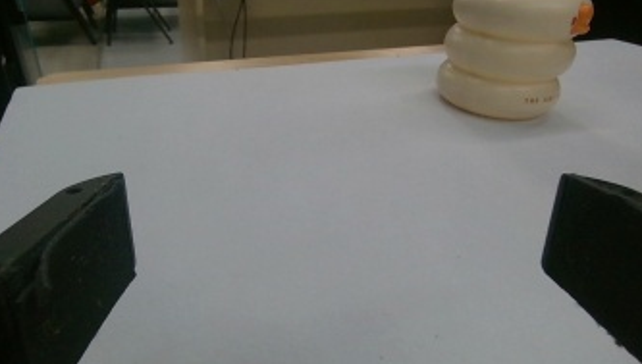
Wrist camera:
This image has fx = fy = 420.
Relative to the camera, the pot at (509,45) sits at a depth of 0.333 m.
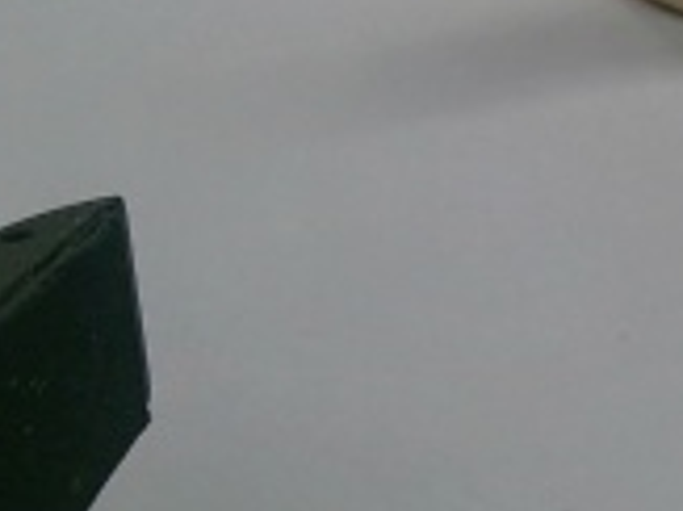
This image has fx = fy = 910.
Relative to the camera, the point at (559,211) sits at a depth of 0.248 m.
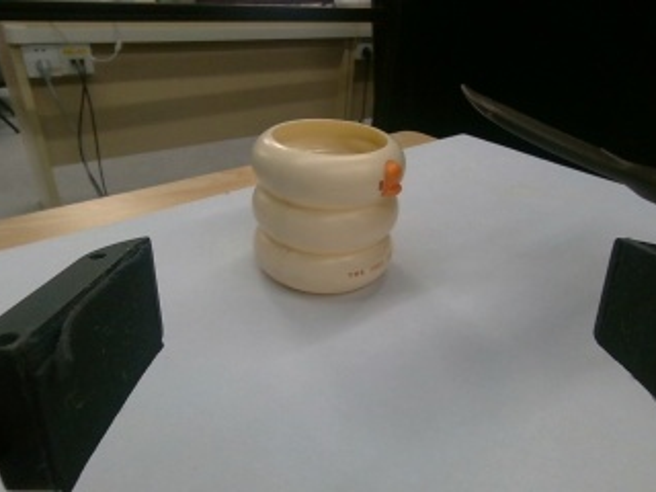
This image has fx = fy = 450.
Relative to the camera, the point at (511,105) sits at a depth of 1.303 m.
